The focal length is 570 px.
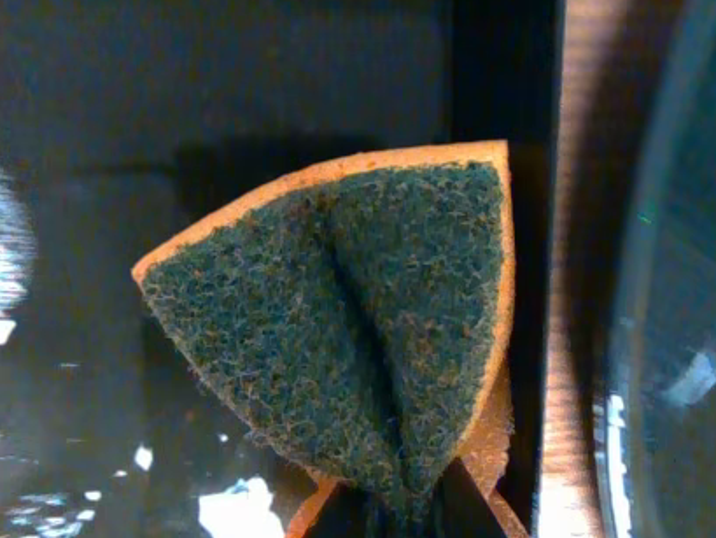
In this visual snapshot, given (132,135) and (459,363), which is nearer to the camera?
(459,363)

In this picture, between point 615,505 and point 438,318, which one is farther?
point 615,505

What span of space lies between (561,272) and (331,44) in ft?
0.228

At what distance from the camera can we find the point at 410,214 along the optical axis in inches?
2.86

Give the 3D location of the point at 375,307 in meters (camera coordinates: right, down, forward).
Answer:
(0.002, 0.005, 0.074)

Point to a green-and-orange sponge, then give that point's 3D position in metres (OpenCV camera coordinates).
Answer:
(350, 311), at (-0.001, 0.005, 0.074)

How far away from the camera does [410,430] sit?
7.2cm

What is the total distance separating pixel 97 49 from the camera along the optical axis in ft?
0.355

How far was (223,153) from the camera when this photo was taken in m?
0.113

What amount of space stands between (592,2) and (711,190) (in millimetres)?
50

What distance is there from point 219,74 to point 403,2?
0.126 feet

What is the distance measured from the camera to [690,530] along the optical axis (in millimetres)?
136

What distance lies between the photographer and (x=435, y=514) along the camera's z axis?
0.074 metres

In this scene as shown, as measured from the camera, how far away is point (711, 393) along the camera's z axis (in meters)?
0.132

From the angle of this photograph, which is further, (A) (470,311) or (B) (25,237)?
(B) (25,237)

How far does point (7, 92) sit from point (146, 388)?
0.061 metres

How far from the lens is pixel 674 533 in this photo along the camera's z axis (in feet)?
0.446

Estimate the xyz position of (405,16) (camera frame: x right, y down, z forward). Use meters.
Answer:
(0.010, -0.050, 0.113)
